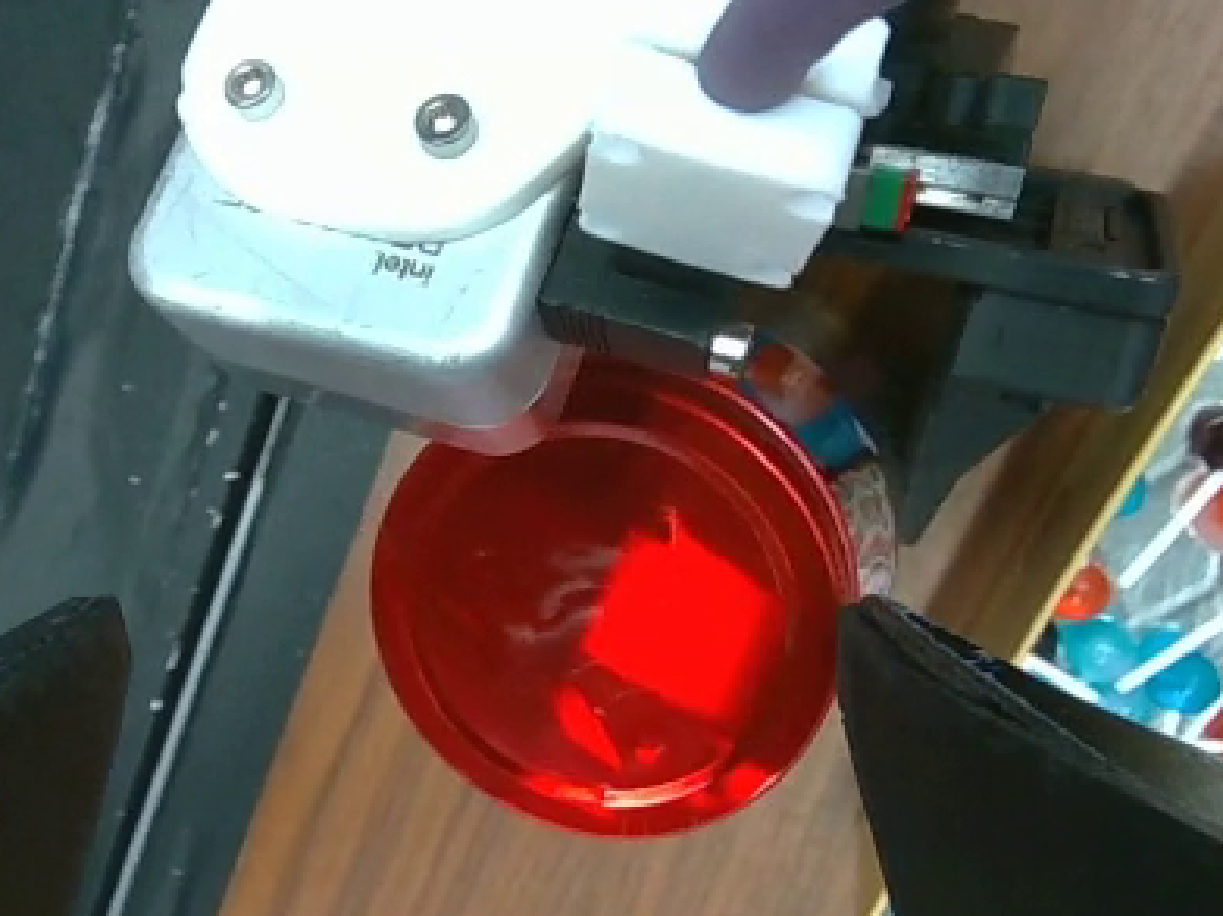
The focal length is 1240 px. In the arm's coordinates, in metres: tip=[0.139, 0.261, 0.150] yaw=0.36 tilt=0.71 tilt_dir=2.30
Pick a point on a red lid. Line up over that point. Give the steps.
Red lid: at (608, 598)
Going straight down, the gripper lands at: (504, 590)
Gap right in the image ≈ 0.014 m
Gap up in the image ≈ 0.001 m
Image right, in the arm's axes = (cos(yaw), sin(yaw)) = (cos(0.36), sin(0.36)) = (0.936, 0.352)
Image up, in the arm's axes = (-sin(yaw), cos(yaw)) = (-0.352, 0.936)
Move = gap right × image right + gap up × image up = 0.014 × (0.936, 0.352) + 0.001 × (-0.352, 0.936) = (0.013, 0.006) m
Target = tip + move = (0.139, 0.261) + (0.013, 0.006) = (0.152, 0.267) m
Length of the move = √(0.013² + 0.006²) = 0.014 m
Already lined up (within 0.02 m)? 0.014 < 0.02, so yes
